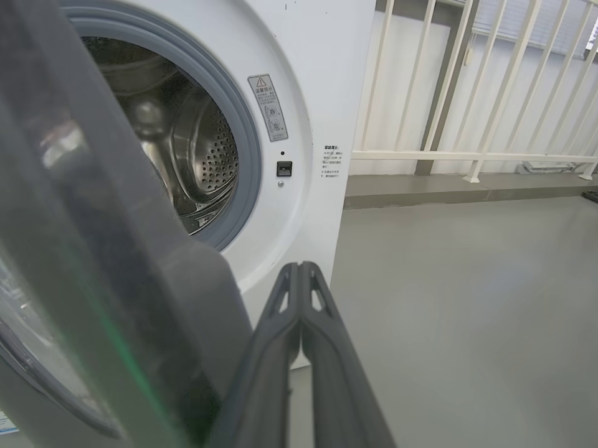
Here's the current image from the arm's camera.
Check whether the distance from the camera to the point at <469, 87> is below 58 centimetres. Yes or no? no
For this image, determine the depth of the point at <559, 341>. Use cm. 76.3
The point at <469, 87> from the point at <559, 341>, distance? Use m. 1.013
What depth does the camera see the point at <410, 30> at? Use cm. 114.5
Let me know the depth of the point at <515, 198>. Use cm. 150.2
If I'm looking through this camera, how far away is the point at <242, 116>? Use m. 0.362
